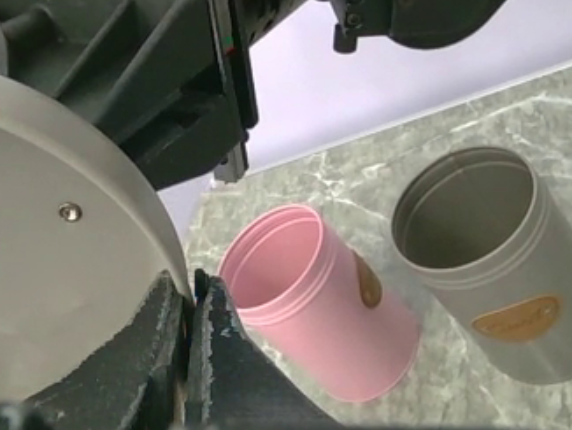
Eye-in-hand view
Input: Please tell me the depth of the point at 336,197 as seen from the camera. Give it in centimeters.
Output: 81.5 centimeters
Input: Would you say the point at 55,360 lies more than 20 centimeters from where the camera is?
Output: no
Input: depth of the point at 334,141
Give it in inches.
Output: 36.9 inches
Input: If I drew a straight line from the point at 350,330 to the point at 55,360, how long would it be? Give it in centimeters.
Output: 41.6 centimeters
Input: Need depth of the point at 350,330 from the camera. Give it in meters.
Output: 0.560 meters
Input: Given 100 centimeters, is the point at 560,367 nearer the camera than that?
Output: yes
